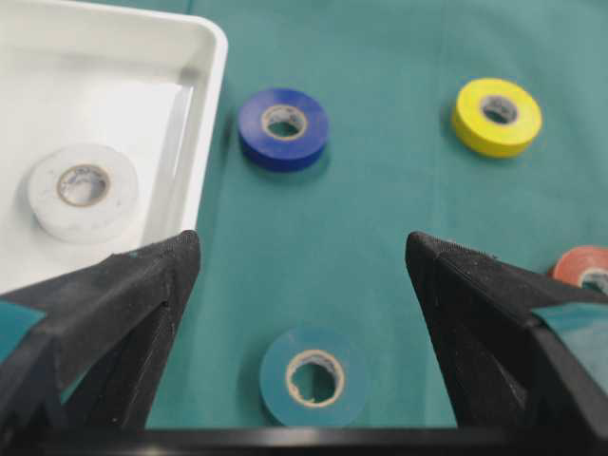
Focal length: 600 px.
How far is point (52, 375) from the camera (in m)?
0.091
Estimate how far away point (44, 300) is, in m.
0.107
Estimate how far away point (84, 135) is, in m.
0.483
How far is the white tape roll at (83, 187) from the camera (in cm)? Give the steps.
Real size ≈ 7.5 cm
Opposite edges: (28, 193), (137, 193)
Size in pixels = 137 − 28 = 109 px
Distance from the camera = focal length × real size ÷ size in pixels = 600 × 7.5 ÷ 109 = 41.3 cm
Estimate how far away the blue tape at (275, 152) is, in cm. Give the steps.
Real size ≈ 7.2 cm
Opposite edges: (238, 130), (328, 130)
Size in pixels = 328 − 238 = 90 px
Distance from the camera = focal length × real size ÷ size in pixels = 600 × 7.2 ÷ 90 = 48.0 cm
